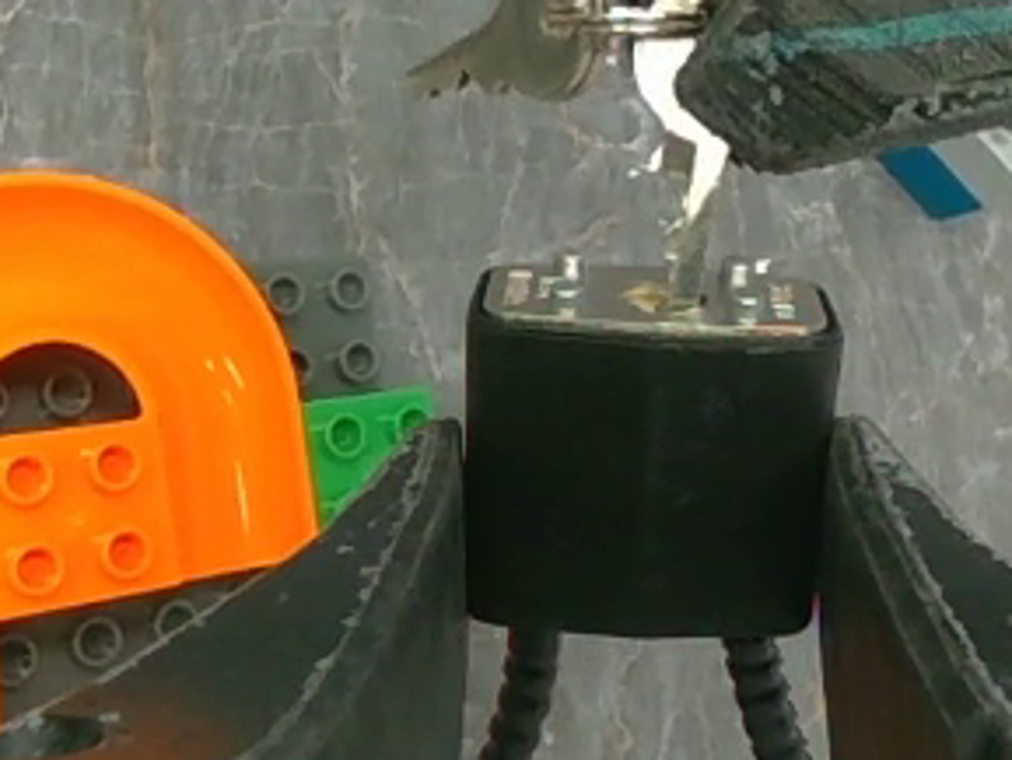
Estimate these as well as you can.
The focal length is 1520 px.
[request] Against the silver key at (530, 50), is the small black lock down or up in the picture?
[reply] down
[request] From this view, does the small black lock appear wider than 6 centimetres? (yes/no)
[reply] No.
